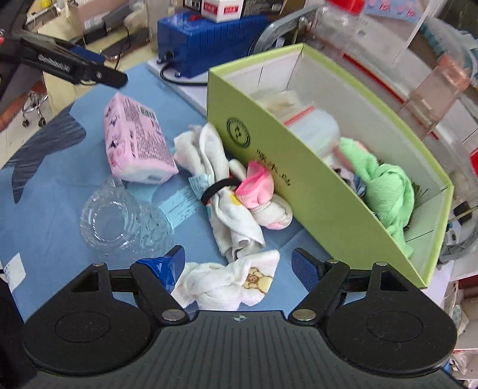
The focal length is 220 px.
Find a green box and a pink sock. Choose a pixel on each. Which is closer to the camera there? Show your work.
Green box: at (299, 168), depth ≈ 17.8 cm
Pink sock: at (257, 185), depth ≈ 20.0 cm
Depths: 17.8 < 20.0
Closer: green box
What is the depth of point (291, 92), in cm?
28.7
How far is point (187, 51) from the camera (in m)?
0.256
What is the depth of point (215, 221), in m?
0.209
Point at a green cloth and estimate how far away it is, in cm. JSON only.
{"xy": [385, 191], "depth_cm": 20.0}
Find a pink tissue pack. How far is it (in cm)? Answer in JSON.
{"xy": [134, 144], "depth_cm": 18.1}
